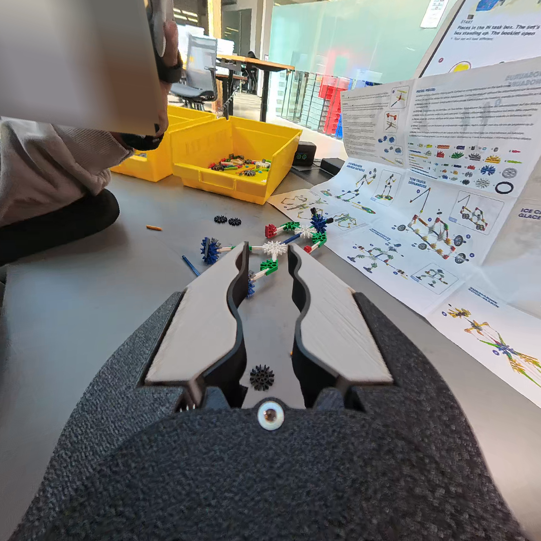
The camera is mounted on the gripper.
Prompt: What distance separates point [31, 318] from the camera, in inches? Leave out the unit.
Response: 9.0

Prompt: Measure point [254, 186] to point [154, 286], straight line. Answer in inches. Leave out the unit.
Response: 10.5

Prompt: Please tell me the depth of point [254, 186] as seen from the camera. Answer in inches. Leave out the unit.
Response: 17.3

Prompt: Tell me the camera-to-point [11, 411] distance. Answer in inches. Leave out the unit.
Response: 6.8

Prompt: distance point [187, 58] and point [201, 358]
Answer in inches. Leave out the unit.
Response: 178.4

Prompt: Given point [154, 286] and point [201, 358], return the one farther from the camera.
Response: point [154, 286]

